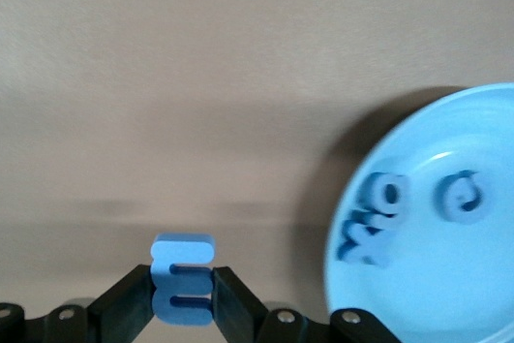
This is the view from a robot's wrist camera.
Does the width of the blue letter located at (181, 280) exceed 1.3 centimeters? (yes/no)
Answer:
Yes
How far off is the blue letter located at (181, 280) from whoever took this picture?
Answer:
14.4 centimeters
